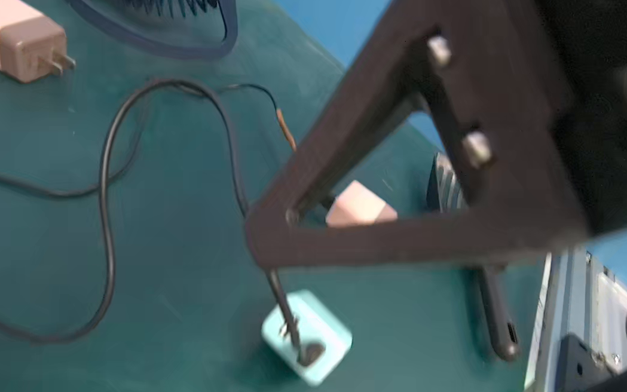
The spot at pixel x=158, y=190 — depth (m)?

0.257 m.

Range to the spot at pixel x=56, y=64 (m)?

0.276 m.

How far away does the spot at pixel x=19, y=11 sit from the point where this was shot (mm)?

272 mm.

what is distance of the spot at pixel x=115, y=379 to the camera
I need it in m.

0.172 m.

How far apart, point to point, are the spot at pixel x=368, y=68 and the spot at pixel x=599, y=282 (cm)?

50.5 cm.

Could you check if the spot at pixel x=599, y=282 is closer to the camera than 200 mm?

No.

